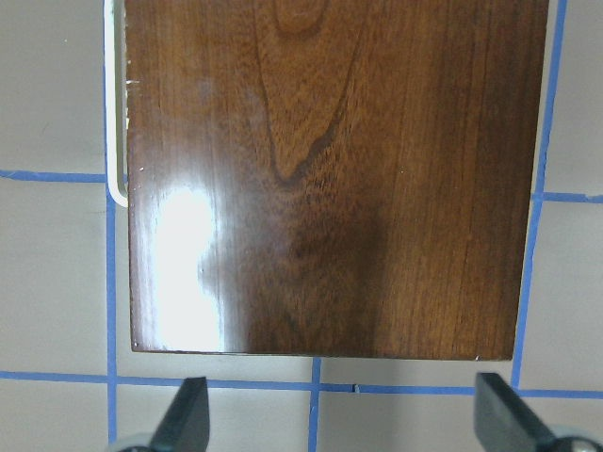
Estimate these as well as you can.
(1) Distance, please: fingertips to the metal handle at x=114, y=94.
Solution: approximately 10.8 in
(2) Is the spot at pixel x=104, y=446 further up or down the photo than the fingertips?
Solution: down
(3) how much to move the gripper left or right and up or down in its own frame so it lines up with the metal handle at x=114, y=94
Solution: 6.1 in to the left / 5.4 in up
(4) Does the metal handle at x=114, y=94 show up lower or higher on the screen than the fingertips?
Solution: higher
